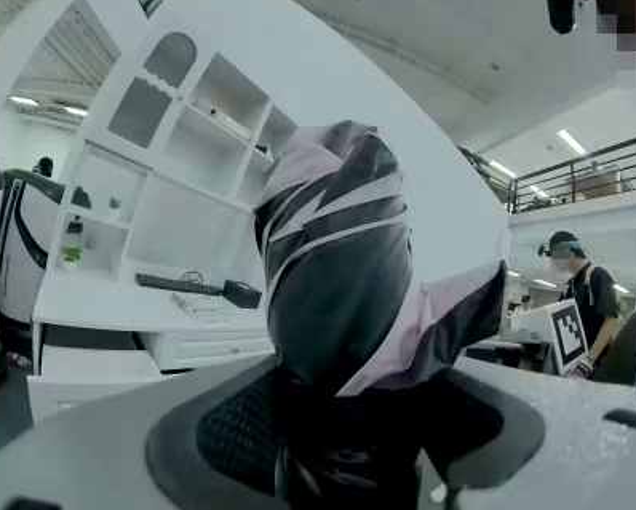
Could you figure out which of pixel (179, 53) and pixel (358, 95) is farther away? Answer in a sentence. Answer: Comparing pixel (358, 95) and pixel (179, 53), the more distant object is pixel (358, 95).
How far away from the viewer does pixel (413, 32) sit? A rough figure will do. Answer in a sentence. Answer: Pixel (413, 32) lies at roughly 3.1 metres from the camera.
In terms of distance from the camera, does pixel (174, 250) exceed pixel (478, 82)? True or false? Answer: false
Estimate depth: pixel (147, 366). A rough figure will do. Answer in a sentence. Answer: Pixel (147, 366) is at a depth of 0.7 metres.
